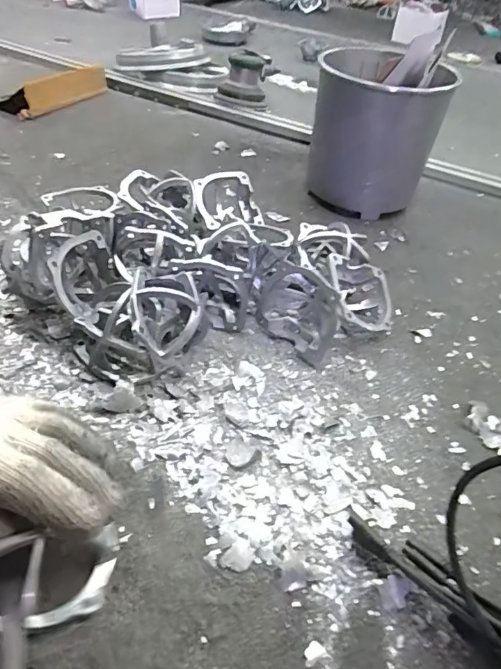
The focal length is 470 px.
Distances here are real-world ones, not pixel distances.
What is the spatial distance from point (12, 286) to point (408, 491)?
39.3cm

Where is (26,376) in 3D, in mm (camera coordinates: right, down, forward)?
(-197, 37, 415)

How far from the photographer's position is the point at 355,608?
0.981 ft

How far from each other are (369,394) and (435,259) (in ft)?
0.926

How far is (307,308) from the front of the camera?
0.492 meters

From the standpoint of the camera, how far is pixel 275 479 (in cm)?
36.2

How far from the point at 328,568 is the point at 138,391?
8.20 inches

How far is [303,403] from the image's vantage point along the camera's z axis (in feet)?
1.377

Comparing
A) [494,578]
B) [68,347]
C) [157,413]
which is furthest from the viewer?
[68,347]

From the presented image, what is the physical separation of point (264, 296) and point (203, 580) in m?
0.266

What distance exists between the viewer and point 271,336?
18.92 inches

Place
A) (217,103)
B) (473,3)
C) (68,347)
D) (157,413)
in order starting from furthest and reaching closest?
(473,3) > (217,103) > (68,347) > (157,413)

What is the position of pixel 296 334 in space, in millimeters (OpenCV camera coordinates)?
(48, 0, 485)

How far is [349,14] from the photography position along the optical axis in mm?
2027

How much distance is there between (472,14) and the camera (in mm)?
2149

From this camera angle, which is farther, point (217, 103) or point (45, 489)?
point (217, 103)

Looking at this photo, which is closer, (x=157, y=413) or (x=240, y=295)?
(x=157, y=413)

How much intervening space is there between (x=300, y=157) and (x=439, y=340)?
0.457 metres

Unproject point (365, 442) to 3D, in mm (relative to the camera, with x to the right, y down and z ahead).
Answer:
(97, 91, 396)

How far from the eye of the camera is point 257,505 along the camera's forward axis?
34.4 centimetres

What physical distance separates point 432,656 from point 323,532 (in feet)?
0.308

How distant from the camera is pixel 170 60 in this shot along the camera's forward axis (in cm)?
102.6

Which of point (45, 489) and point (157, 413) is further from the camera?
point (157, 413)
